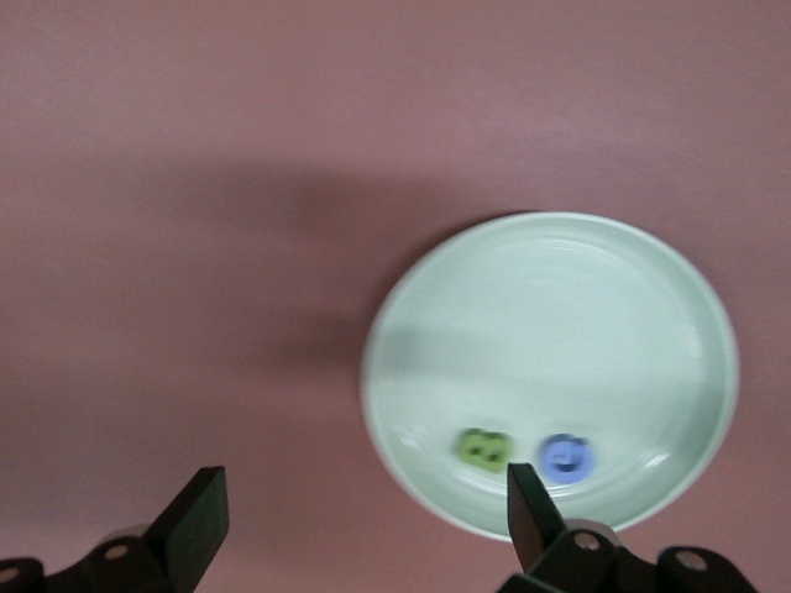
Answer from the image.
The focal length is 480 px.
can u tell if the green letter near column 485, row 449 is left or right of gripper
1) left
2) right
2) right
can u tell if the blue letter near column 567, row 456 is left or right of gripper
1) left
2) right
2) right
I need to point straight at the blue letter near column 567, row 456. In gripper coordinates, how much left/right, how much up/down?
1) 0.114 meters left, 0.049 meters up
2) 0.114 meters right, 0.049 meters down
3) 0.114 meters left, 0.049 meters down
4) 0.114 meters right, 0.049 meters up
2) 0.114 meters right, 0.049 meters down
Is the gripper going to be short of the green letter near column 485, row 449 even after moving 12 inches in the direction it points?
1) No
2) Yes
1) No
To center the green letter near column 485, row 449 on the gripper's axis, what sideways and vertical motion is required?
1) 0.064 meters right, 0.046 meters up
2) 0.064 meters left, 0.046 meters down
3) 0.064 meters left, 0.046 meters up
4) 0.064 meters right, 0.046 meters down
4) 0.064 meters right, 0.046 meters down
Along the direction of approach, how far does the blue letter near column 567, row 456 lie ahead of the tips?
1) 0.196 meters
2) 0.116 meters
2) 0.116 meters
